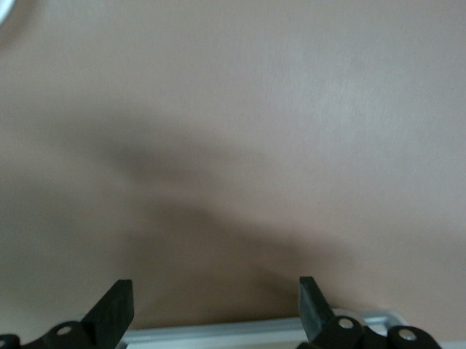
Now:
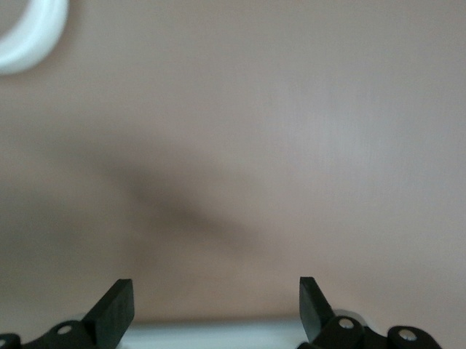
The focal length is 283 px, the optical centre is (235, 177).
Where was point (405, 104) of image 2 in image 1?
[449, 53]
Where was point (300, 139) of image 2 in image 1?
[318, 107]
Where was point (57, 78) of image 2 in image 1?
[23, 50]
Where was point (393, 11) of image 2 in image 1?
out of view
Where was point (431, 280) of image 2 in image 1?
out of view
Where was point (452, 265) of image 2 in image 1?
out of view
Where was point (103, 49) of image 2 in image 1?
[73, 10]
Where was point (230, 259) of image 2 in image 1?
[241, 250]
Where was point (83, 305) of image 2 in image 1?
[83, 307]
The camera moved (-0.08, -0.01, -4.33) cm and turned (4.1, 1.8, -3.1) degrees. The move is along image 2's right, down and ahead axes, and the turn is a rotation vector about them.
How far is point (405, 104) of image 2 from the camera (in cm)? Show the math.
Same point in image 1: (449, 53)
Lens distortion: small
Without the rotation = (449, 53) rotated by (-4.1, -1.8, 3.1) degrees = (436, 90)
Shift in x = 436 - 405 = 31 px
Pixels from centre = 436 - 235 = 201 px
Depth = (focal length * move right - pixels from centre * move ahead) / shift = (283 * (-0.08) - 201 * (-4.33)) / 31 = (-22.64 - (-870.33)) / 31 = 847.69 / 31 = 27.3 cm
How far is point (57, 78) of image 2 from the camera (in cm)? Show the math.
Same point in image 1: (23, 50)
Lens distortion: small
Without the rotation = (23, 50) rotated by (-4.1, -1.8, 3.1) degrees = (22, 60)
Shift in x = 22 - 57 = -35 px
Pixels from centre = 22 - 235 = -213 px
Depth = (focal length * move right - pixels from centre * move ahead) / shift = (283 * (-0.08) - (-213) * (-4.33)) / (-35) = (-22.64 - 922.29) / (-35) = -944.93 / (-35) = 27.0 cm
